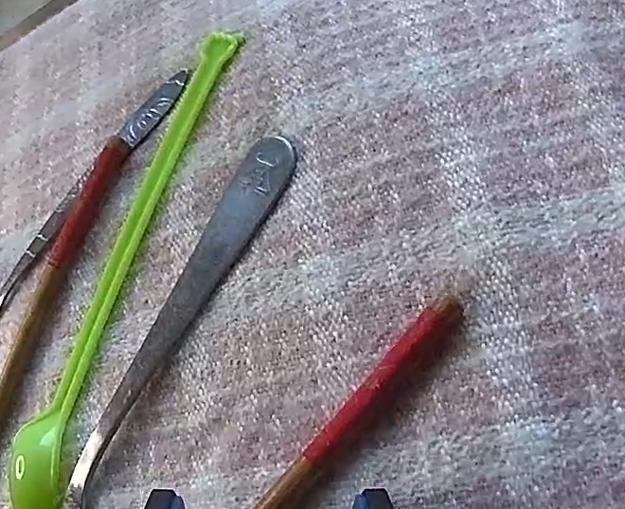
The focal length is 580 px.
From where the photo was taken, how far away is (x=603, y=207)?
4.84 inches

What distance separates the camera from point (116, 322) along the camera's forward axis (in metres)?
0.167

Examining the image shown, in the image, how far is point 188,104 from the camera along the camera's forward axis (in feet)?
0.589

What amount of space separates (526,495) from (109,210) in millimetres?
147

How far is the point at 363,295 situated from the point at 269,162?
48 millimetres

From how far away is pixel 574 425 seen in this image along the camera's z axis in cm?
11.0

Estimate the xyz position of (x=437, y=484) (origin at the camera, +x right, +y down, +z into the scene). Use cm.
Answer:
(2.8, 4.8, 11.7)

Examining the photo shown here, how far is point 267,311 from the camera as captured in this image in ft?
0.483

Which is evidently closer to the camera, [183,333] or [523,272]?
[523,272]

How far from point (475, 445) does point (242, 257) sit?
7.7 cm

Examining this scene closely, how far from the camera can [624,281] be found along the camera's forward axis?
11.6cm

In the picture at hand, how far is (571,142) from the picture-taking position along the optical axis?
0.429 feet

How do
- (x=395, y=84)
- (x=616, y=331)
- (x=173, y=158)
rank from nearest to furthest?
1. (x=616, y=331)
2. (x=395, y=84)
3. (x=173, y=158)

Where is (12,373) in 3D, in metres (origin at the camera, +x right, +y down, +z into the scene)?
(-0.099, 0.037, 0.173)

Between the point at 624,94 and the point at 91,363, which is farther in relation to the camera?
the point at 91,363

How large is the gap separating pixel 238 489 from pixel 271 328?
0.041 metres

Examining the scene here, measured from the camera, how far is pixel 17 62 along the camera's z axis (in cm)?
23.7

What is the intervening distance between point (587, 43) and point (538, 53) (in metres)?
0.014

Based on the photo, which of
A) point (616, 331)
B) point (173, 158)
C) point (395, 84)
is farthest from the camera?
point (173, 158)

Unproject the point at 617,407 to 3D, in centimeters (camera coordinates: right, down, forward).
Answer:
(6.5, 2.9, 10.8)

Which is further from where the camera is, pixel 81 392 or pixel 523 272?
pixel 81 392

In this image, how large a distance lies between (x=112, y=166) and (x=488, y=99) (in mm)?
116

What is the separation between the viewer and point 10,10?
32.9 centimetres
